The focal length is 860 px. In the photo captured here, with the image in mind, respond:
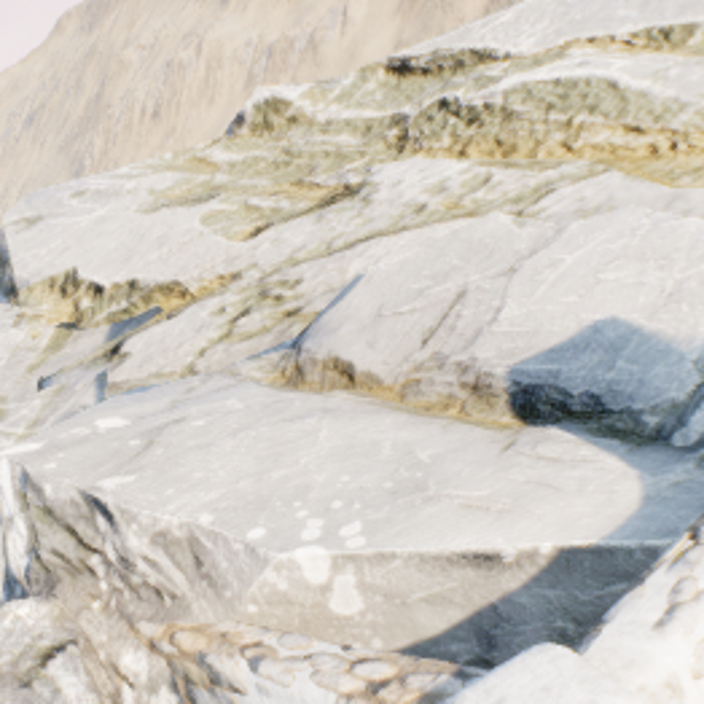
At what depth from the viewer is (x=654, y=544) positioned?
233 inches

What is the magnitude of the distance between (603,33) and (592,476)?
8.85 m

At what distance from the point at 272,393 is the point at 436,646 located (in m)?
2.83

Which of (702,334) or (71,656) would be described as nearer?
(71,656)

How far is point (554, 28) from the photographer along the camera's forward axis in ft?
45.6

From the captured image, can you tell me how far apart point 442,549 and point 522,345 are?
99.0 inches

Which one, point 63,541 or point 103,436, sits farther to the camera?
point 103,436

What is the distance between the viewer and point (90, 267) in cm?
1382

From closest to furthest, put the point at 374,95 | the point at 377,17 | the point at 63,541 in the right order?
1. the point at 63,541
2. the point at 374,95
3. the point at 377,17

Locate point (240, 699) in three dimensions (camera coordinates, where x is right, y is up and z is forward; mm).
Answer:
(-773, -2357, 5636)

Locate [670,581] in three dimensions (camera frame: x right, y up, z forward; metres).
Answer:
(1.55, -1.17, 4.64)

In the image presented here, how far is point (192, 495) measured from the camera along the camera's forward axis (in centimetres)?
633

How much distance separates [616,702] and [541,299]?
4671 millimetres

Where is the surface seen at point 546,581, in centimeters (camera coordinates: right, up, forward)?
(124, -155, 600)

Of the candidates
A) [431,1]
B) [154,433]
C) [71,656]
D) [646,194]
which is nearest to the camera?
[71,656]

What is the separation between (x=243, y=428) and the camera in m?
7.14

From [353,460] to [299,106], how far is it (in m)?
10.1

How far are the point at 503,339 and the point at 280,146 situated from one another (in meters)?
8.55

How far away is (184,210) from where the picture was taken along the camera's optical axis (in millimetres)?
13968

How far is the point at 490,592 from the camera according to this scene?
602 cm

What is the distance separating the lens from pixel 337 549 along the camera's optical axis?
5840mm

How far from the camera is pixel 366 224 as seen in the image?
1207 cm
